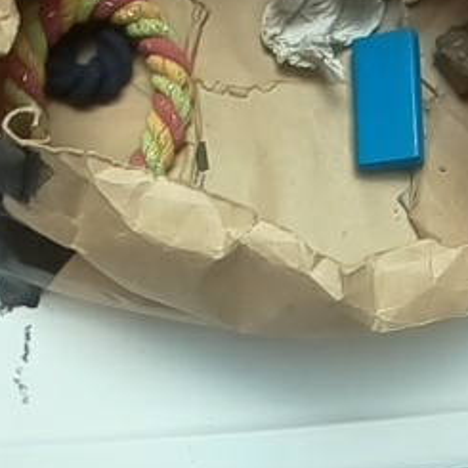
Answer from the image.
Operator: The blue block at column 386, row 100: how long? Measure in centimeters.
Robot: 6.4
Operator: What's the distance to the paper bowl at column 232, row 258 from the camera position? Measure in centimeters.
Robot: 18.9
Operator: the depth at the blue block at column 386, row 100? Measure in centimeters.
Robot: 28.1
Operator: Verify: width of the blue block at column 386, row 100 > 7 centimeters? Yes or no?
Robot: No.
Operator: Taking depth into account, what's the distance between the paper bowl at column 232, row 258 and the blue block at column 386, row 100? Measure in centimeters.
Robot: 14.0
